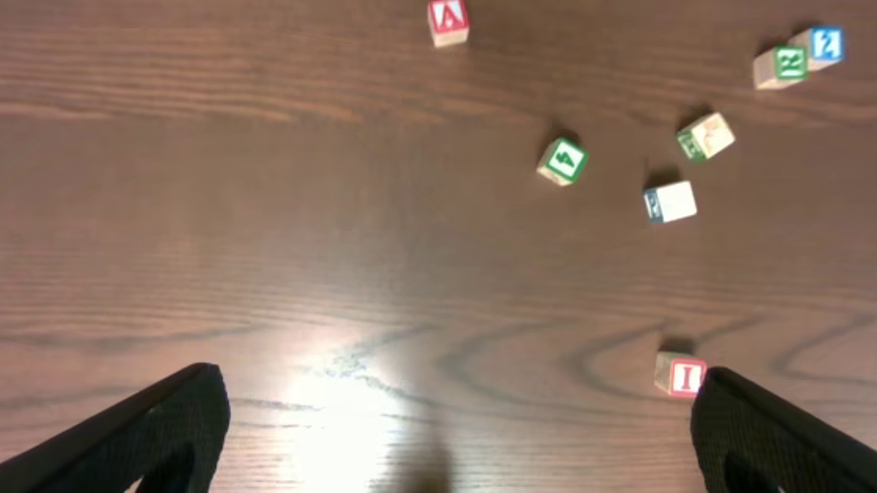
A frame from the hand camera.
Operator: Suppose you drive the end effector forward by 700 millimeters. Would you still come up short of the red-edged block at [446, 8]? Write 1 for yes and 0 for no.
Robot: 0
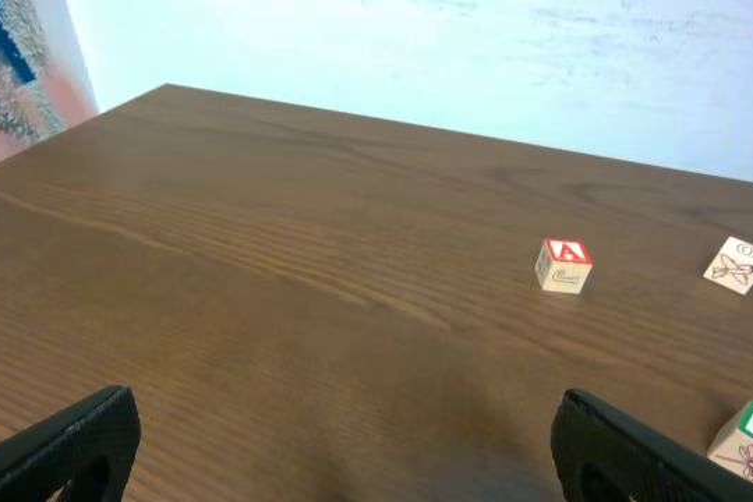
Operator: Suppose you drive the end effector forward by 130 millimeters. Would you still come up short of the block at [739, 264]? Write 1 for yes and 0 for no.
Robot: 1
